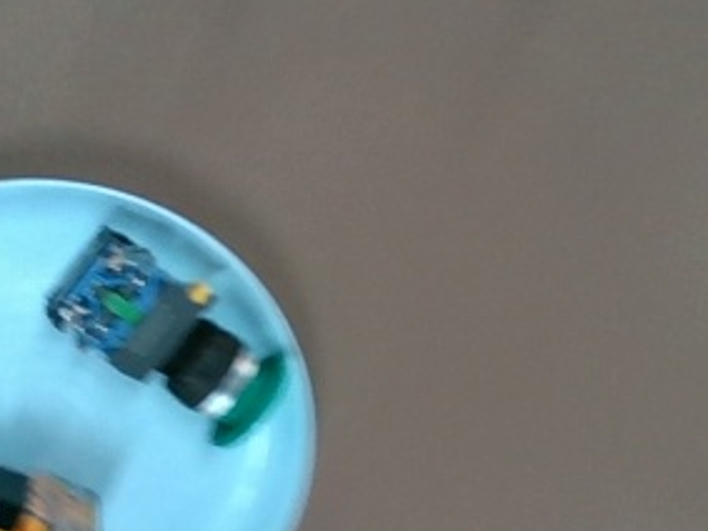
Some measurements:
The depth of pixel <464, 241> is 0.36 m.
Pixel <531, 113> is farther from the camera than pixel <153, 18> by 0.05 m.
Going straight from pixel <316, 134> to pixel <574, 447> covers 0.17 m.
